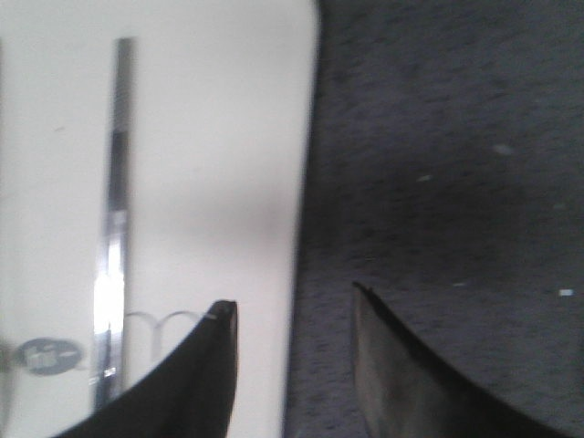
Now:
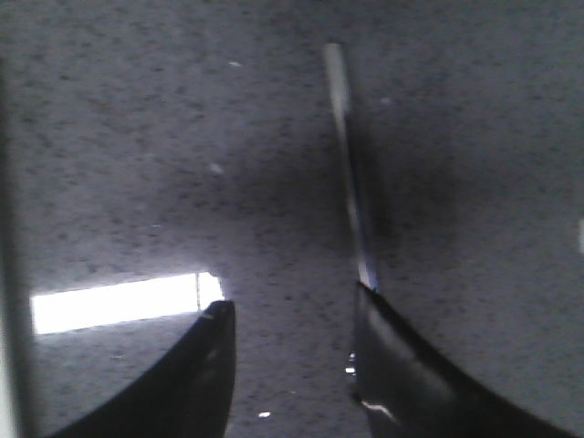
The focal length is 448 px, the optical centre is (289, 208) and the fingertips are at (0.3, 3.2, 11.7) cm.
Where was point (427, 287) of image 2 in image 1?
out of view
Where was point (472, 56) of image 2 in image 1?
out of view
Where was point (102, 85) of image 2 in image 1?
[414, 51]
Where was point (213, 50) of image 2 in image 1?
[527, 29]
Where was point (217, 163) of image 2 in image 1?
[506, 144]
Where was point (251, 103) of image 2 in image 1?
[554, 87]
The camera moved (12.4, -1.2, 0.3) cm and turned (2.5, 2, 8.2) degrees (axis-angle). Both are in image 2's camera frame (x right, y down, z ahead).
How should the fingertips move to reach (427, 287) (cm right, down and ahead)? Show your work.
Match in image 1: out of view, so can't triangulate
Estimated depth: about 23.0 cm
Right of the camera = (x - centre x) * depth / focal length = (427 - 289) * 23.0 / 448 = 7.1 cm
Down from the camera = (y - centre y) * depth / focal length = (287 - 208) * 23.0 / 448 = 4.1 cm
Offset = (right, down, depth) - fingertips = (7.1, 4.1, 23.0) - (0.3, 3.2, 11.7) = (6.8, 0.9, 11.3) cm
Between the fingers? no
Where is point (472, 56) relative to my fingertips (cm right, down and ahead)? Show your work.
Match in image 1: out of view, so can't triangulate
Estimated depth: about 22.3 cm
Right of the camera = (x - centre x) * depth / focal length = (472 - 289) * 22.3 / 448 = 9.1 cm
Down from the camera = (y - centre y) * depth / focal length = (56 - 208) * 22.3 / 448 = -7.6 cm
Offset = (right, down, depth) - fingertips = (9.1, -7.6, 22.3) - (0.3, 3.2, 11.7) = (8.8, -10.8, 10.6) cm
Between the fingers? no
